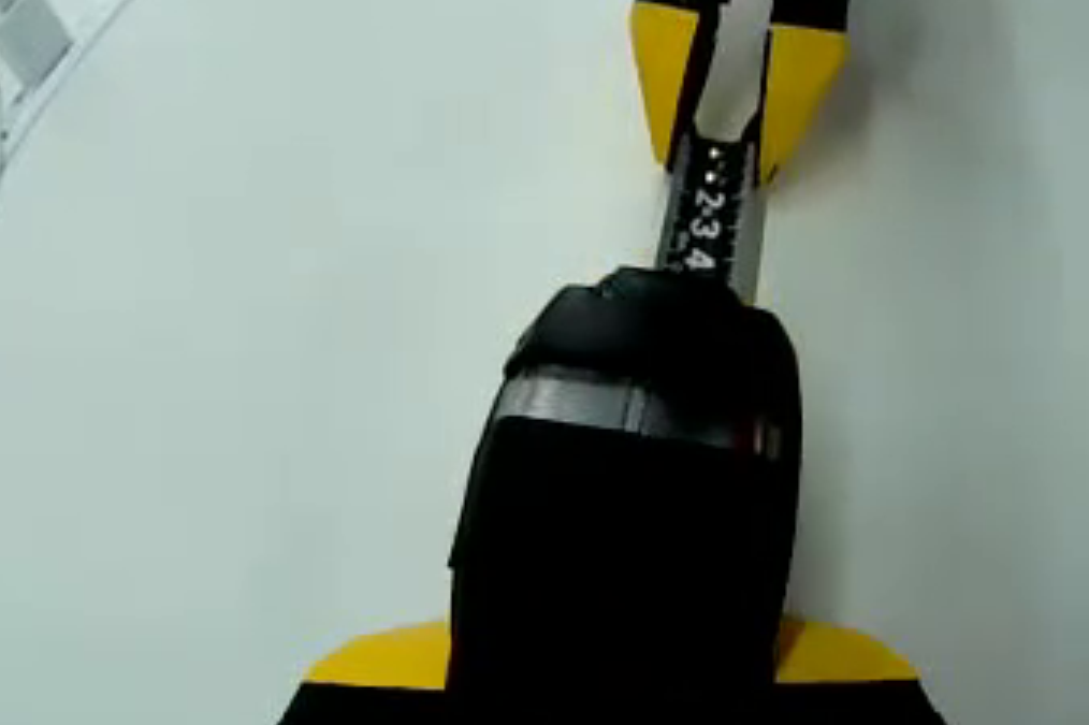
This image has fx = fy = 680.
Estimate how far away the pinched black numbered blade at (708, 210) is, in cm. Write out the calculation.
Physical size ≈ 2.8 cm
Endpoints: (668, 205), (760, 217)
Size in the image = sqrt((760 - 668)^2 + (217 - 205)^2) = 93 px
Depth = focal length * physical size / size in the image = 680 * 2.8 / 93 = 20.5 cm
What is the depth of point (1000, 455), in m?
0.17
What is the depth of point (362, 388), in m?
0.18
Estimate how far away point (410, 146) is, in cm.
22.7
